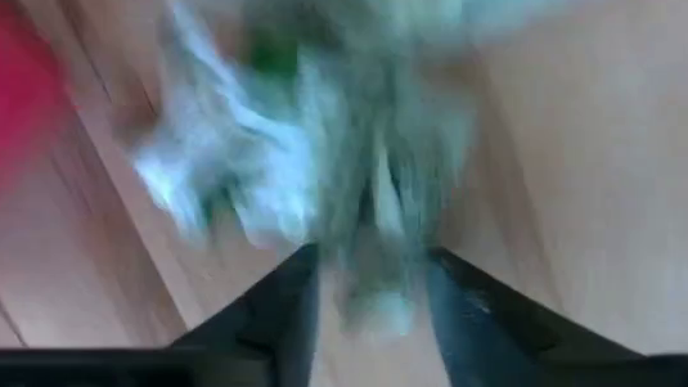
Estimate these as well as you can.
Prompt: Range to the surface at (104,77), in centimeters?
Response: 10.1

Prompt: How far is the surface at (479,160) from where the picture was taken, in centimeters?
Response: 10.4

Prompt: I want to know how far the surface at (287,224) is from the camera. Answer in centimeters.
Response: 10.0

